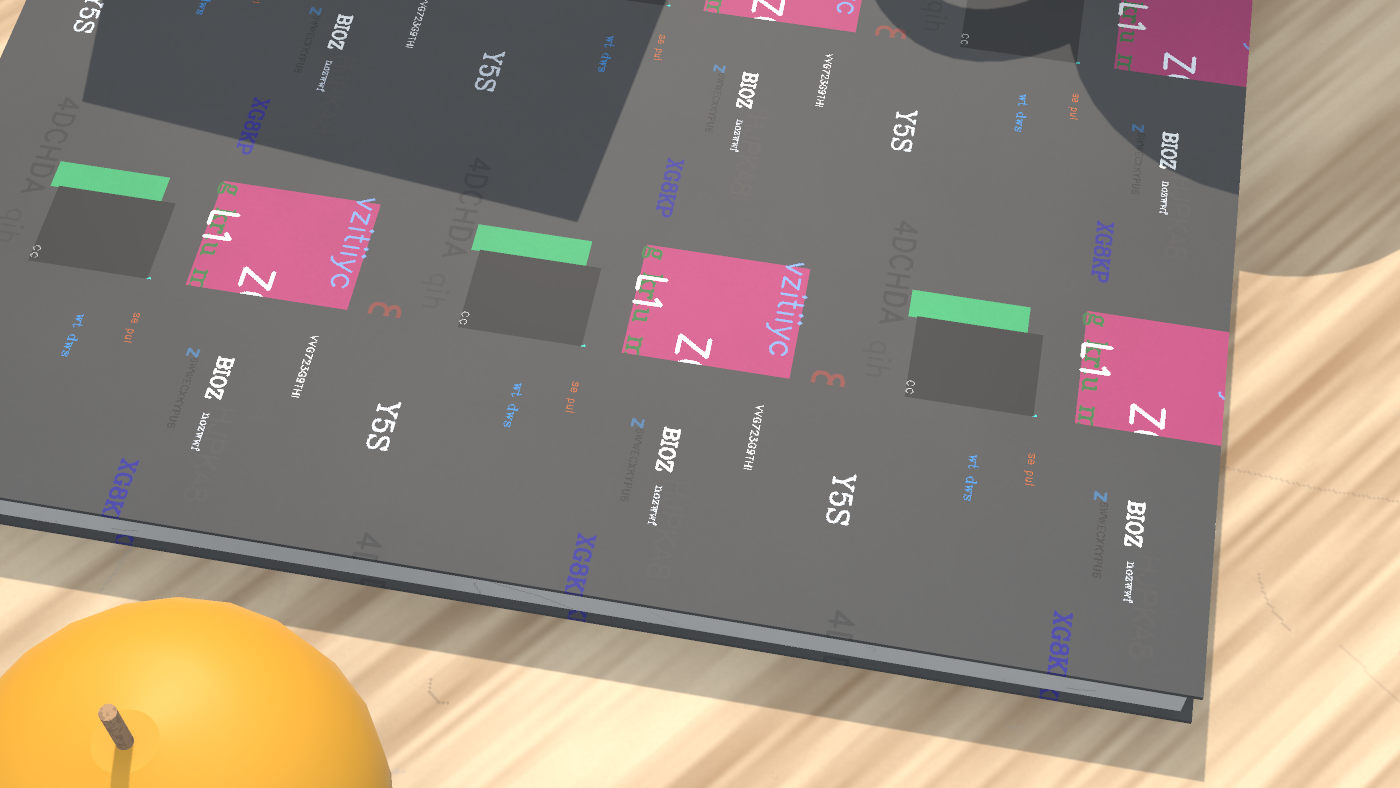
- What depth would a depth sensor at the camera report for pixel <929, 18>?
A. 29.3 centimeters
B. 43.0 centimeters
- B.
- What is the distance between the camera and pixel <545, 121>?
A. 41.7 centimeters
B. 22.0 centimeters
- A.
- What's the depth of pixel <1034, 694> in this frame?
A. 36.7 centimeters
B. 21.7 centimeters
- A.
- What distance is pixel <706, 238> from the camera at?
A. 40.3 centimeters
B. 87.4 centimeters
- A.
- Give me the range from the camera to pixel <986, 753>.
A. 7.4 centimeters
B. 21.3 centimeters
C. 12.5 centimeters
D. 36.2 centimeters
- D.
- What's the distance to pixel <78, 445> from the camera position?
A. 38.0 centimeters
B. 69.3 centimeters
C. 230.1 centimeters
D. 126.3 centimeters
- A.
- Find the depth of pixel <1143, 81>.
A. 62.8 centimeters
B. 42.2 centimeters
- B.
